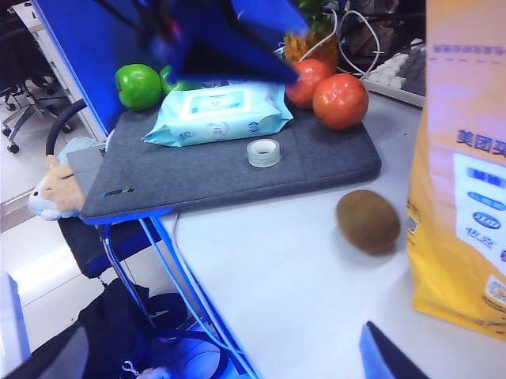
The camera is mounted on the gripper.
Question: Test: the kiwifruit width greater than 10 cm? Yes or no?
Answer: No

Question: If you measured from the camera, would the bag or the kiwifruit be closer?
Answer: The bag, I think.

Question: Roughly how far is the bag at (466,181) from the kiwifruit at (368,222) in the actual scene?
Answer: I'd say 17.5 cm.

